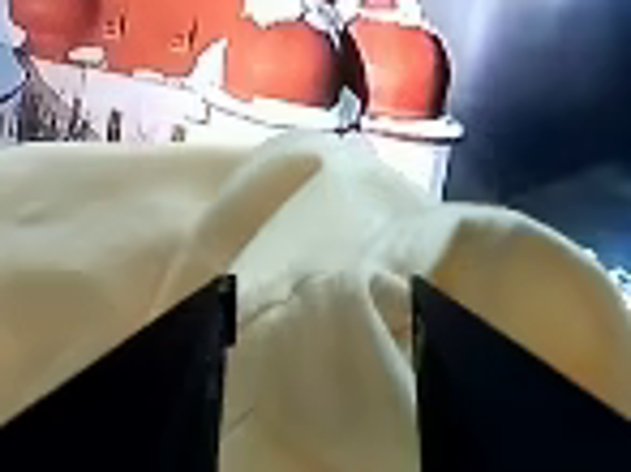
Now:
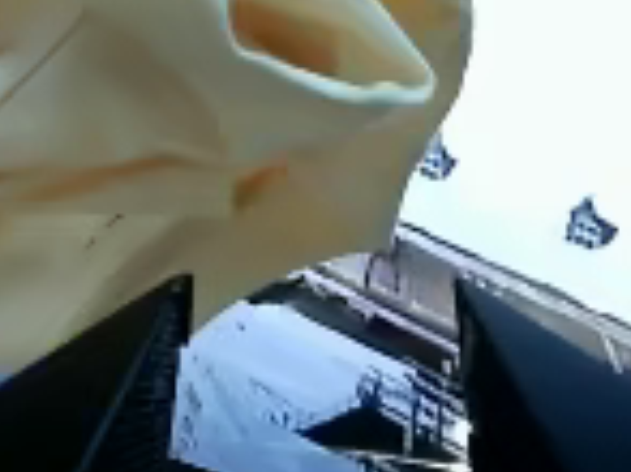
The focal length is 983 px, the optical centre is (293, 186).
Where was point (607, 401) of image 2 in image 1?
on the gripper
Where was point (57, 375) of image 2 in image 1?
on the gripper
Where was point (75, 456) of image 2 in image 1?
on the gripper
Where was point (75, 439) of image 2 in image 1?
on the gripper
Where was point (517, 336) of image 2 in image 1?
on the gripper
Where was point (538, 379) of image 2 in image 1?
on the gripper
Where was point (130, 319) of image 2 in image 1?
on the gripper
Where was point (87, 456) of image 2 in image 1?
on the gripper
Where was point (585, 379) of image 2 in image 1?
on the gripper
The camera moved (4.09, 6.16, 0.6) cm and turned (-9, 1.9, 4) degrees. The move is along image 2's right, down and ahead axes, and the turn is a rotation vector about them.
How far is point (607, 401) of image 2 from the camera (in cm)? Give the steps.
Same point in image 1: it moves with the camera, so can't triangulate
Estimated depth ≈ 11.8 cm
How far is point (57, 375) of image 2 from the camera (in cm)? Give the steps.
Same point in image 1: it moves with the camera, so can't triangulate
Estimated depth ≈ 12.4 cm
